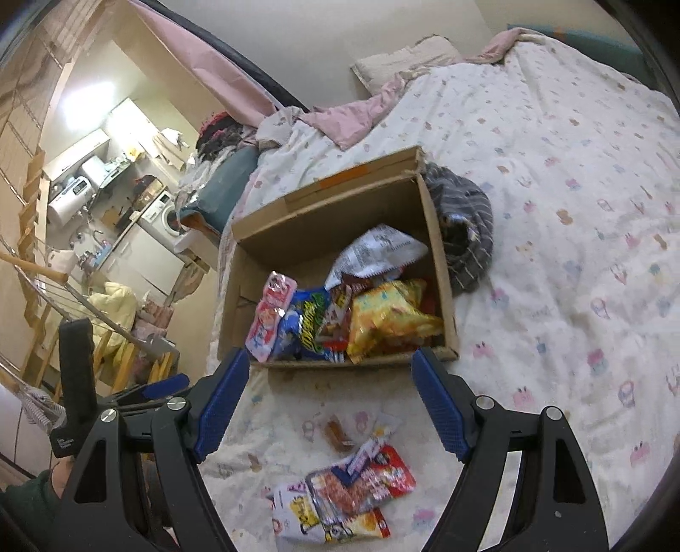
What's the spatial distance between the small brown wrapped sweet located at [338, 431] and the point at [380, 429]? Measure in m. A rough figure will do.
A string stretched from the small brown wrapped sweet located at [338, 431] to the point at [380, 429] would measure 0.05 m.
How far from the camera would you say the point at [464, 363] is? Measure in m. A rough figure will do.
Looking through the camera, the point at [464, 363] is about 0.23 m away.
